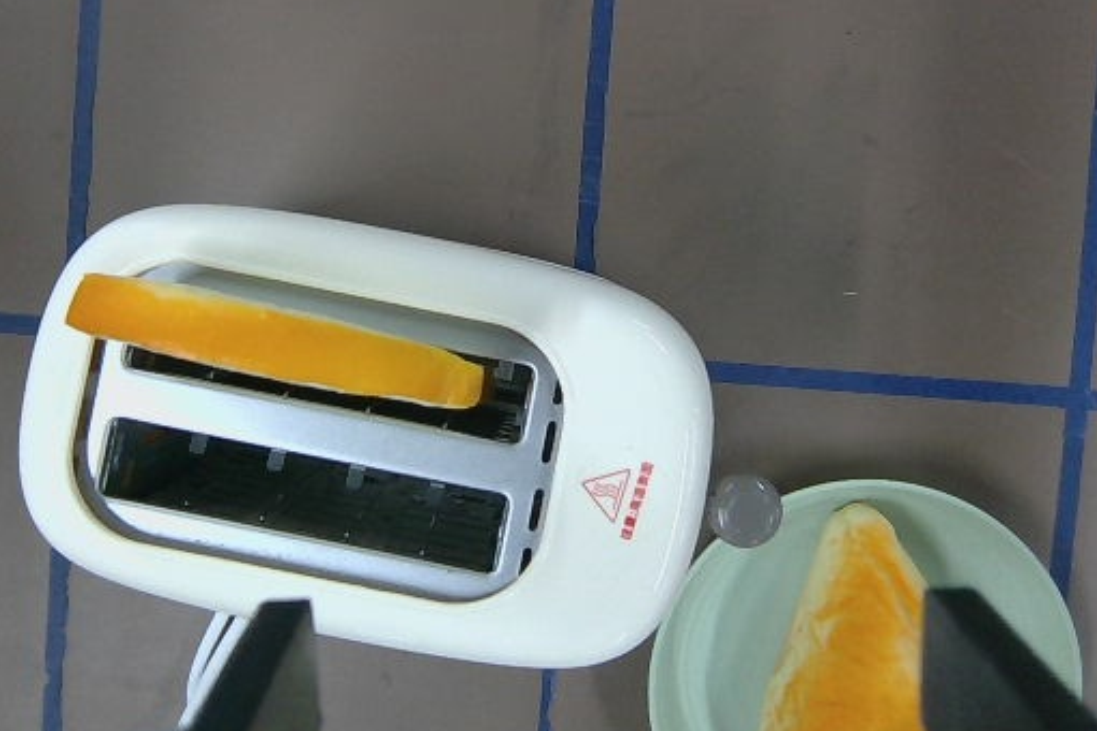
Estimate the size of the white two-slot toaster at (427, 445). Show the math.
Actual span ≈ 21.7 cm
Edge pixels: (32, 369), (703, 499)
Span in the image = sqrt((703 - 32)^2 + (499 - 369)^2) = 683 px
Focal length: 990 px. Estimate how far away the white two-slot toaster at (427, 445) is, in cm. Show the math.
Distance from the camera = focal length * actual span / span in the image = 990 * 21.7 / 683 = 31.5 cm
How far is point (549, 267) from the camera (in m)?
0.327
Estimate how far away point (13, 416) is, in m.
0.483
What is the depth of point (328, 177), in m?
0.473
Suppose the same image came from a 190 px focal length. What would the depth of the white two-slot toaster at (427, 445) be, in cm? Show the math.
Distance from the camera = focal length * actual span / span in the image = 190 * 21.7 / 683 = 6.0 cm
